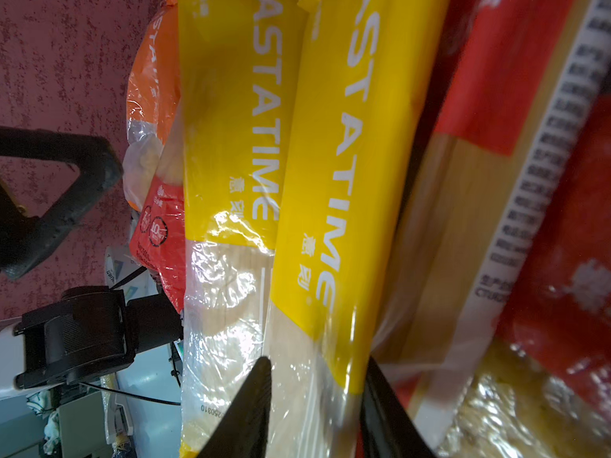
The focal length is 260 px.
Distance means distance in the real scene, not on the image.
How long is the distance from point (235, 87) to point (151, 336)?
0.962ft

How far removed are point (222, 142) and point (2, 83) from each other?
1.519 feet

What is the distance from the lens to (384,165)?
0.080 meters

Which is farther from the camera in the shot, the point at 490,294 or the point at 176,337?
the point at 176,337

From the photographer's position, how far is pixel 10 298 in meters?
0.506

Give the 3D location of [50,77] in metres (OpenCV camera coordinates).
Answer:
(-0.383, -0.214, 0.401)

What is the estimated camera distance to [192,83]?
0.498ft

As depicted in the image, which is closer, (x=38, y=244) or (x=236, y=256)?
(x=38, y=244)

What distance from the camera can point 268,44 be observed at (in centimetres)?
13.7

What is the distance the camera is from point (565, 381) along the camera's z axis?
82 mm

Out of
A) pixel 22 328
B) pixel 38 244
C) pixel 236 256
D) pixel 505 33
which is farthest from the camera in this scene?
pixel 22 328

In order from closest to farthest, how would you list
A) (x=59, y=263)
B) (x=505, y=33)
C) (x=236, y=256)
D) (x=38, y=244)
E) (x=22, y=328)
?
(x=505, y=33) < (x=38, y=244) < (x=236, y=256) < (x=22, y=328) < (x=59, y=263)

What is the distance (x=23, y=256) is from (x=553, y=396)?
0.207m

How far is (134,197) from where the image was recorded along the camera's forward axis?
34.0 centimetres

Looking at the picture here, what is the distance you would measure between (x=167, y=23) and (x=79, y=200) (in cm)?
23.6

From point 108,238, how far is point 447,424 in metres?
0.666

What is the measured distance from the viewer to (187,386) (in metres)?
0.183

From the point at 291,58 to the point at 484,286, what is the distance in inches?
5.21

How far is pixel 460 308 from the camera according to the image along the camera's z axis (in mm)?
86

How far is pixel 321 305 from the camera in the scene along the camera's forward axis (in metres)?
0.102

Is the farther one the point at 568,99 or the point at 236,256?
the point at 236,256

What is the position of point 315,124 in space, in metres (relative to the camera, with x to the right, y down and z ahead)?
(0.005, -0.044, 0.118)

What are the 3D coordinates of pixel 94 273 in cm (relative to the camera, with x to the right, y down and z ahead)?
(-45.6, 9.0, 58.5)
